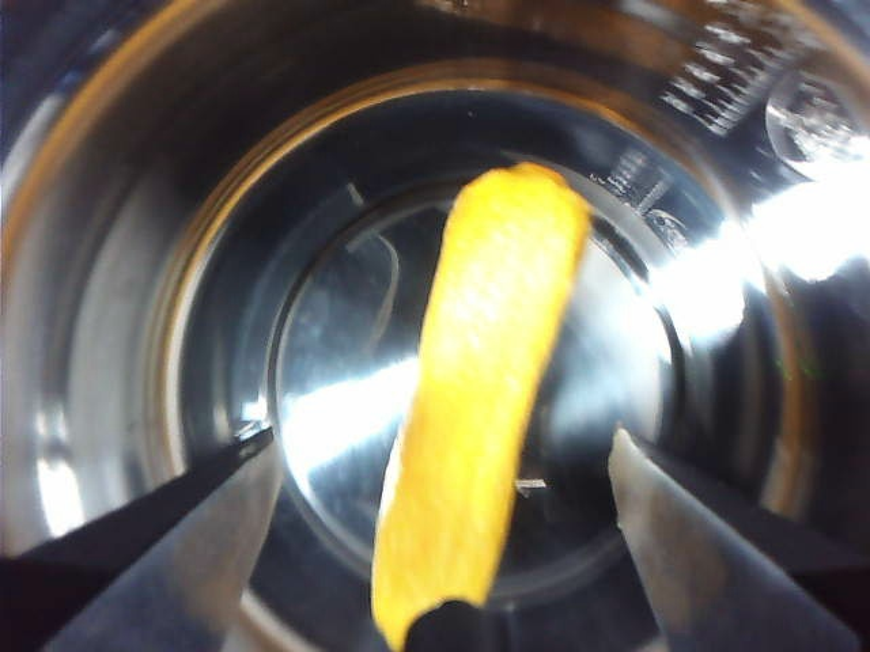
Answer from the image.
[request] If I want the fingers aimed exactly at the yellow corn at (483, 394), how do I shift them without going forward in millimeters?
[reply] For a straight-on approach to the yellow corn at (483, 394), shift the end effector 9 millimeters to the right and 2 millimeters up.
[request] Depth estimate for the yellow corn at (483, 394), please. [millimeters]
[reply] The camera sees the yellow corn at (483, 394) at a depth of 150 millimeters.
